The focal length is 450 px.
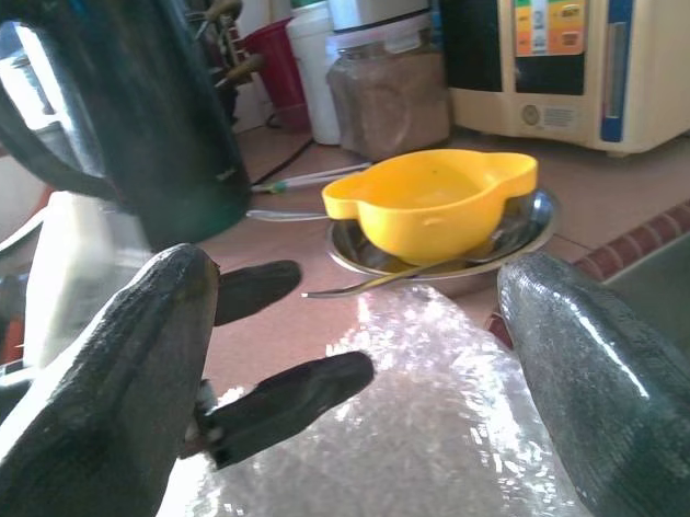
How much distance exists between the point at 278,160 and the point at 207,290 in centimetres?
53.9

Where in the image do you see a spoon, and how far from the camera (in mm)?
[376,280], 268 mm

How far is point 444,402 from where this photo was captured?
0.574ft

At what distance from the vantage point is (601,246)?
0.287 metres

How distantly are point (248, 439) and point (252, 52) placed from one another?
65.6cm

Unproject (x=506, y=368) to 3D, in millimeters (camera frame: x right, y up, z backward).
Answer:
(63, -43, -172)

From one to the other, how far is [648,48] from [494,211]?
0.555ft

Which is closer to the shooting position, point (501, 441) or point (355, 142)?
point (501, 441)

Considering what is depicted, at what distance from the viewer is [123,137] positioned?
0.392m

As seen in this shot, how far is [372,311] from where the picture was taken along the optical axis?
27.2 centimetres

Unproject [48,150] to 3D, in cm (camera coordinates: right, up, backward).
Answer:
(-24.5, 8.9, -35.6)

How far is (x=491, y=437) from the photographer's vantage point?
155mm

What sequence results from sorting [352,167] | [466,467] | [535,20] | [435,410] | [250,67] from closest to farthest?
1. [466,467]
2. [435,410]
3. [535,20]
4. [352,167]
5. [250,67]

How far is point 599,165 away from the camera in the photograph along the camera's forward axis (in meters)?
0.374

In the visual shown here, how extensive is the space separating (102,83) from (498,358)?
1.267ft

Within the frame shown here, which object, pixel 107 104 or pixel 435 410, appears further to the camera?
pixel 107 104

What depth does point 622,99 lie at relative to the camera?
326 millimetres

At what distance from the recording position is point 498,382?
0.169m
